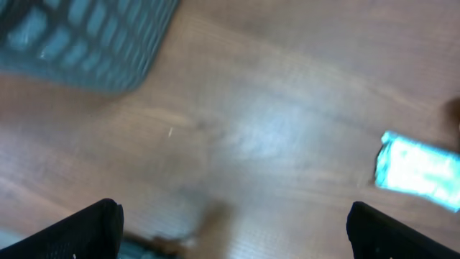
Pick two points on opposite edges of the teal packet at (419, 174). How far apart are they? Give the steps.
True span ≈ 8.1 cm
Endpoints: (413, 194), (429, 145)
Span in the image = √((429 − 413)² + (194 − 145)²) = 52 px
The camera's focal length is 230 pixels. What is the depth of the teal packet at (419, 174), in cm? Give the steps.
Depth = focal length × true span / span in the image = 230 × 8.1 / 52 = 35.8 cm
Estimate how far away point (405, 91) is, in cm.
37.3
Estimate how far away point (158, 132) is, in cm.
37.0
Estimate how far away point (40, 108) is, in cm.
37.1
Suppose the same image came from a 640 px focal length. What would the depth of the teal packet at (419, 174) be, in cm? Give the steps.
Depth = focal length × true span / span in the image = 640 × 8.1 / 52 = 99.7 cm
